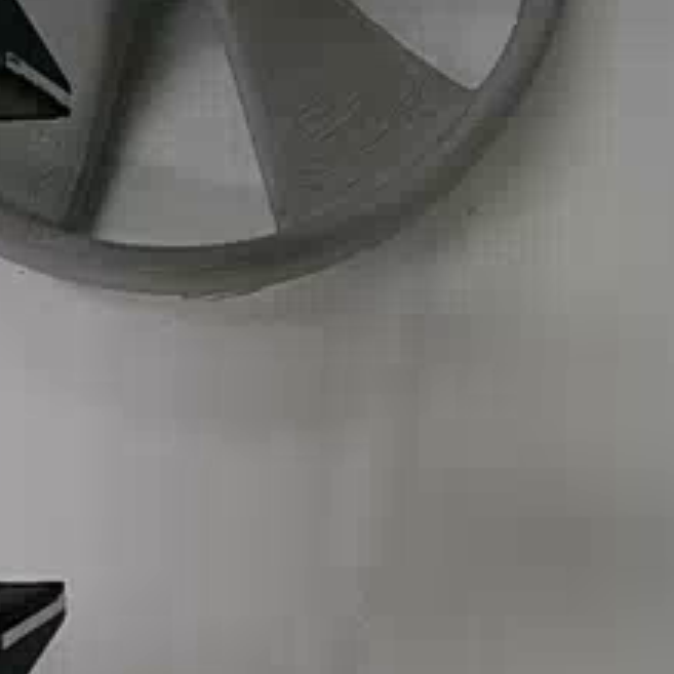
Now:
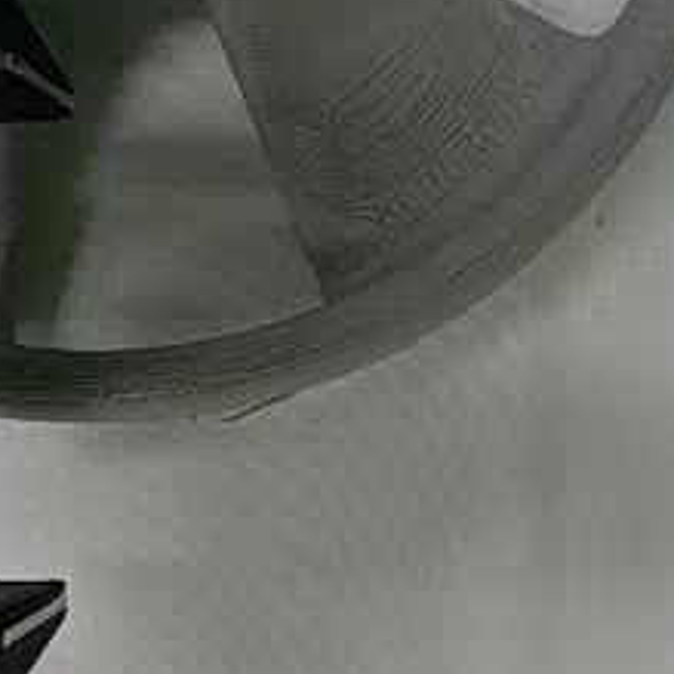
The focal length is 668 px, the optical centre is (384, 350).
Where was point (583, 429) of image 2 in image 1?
[443, 347]
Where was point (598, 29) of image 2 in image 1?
[473, 84]
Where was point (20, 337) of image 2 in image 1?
[76, 238]
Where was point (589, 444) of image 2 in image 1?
[446, 358]
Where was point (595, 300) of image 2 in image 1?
[461, 262]
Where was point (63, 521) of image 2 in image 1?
[87, 366]
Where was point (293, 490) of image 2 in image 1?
[244, 364]
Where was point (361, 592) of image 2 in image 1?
[282, 437]
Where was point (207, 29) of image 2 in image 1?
[223, 53]
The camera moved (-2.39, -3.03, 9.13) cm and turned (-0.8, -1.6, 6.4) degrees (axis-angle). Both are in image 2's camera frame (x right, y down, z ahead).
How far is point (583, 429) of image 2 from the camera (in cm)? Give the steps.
In image 1: (443, 347)
Lens distortion: small
Without the rotation = (443, 347) rotated by (0.8, 1.6, -6.4) degrees = (461, 330)
Parallax in x = 461 - 583 = -122 px
Pixels from centre = 461 - 384 = 77 px
Depth = (focal length × move right - pixels from centre × move ahead) / parallax = (668 × (-2.39) - 77 × 9.13) / (-122) = (-1596.52 - 703.01) / (-122) = -2299.53 / (-122) = 18.8 cm
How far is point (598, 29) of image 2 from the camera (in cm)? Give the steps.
In image 1: (473, 84)
Lens distortion: small
Without the rotation = (473, 84) rotated by (0.8, 1.6, -6.4) degrees = (462, 63)
Parallax in x = 462 - 598 = -136 px
Pixels from centre = 462 - 384 = 78 px
Depth = (focal length × move right - pixels from centre × move ahead) / parallax = (668 × (-2.39) - 78 × 9.13) / (-136) = (-1596.52 - 712.14) / (-136) = -2308.66 / (-136) = 17.0 cm
